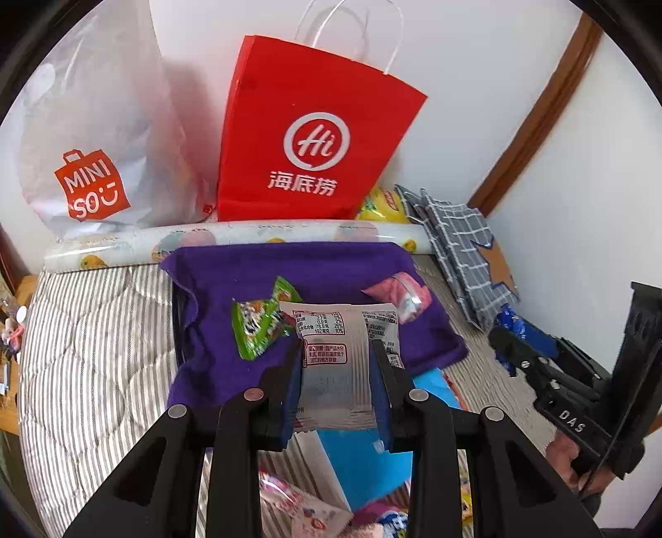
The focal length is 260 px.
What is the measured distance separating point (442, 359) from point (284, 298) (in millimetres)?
206

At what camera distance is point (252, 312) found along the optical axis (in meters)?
0.23

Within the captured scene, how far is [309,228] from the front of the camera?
0.34 meters

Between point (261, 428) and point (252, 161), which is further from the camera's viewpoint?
point (252, 161)

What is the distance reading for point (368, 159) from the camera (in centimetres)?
32.9

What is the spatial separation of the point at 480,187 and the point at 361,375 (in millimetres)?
740

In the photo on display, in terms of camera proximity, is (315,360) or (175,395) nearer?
(315,360)

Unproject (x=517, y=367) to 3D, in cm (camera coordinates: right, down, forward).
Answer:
(13.0, 6.2, 14.2)

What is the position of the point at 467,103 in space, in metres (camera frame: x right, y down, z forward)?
(0.279, -0.380, 0.390)

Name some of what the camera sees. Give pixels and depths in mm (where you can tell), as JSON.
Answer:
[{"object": "purple cloth", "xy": [314, 272], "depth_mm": 347}, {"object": "striped bedding", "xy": [95, 331]}, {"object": "silver snack packet", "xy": [337, 364], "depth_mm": 118}]

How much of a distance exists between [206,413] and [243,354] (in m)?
0.16

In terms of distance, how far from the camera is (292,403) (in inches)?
3.27

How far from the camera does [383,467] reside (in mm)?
161

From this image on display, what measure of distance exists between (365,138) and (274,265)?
20.8 cm

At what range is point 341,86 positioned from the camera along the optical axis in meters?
0.23

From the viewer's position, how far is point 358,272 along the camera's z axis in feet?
1.24

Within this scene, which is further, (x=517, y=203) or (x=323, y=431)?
(x=517, y=203)

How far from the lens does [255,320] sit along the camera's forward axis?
22.9 cm
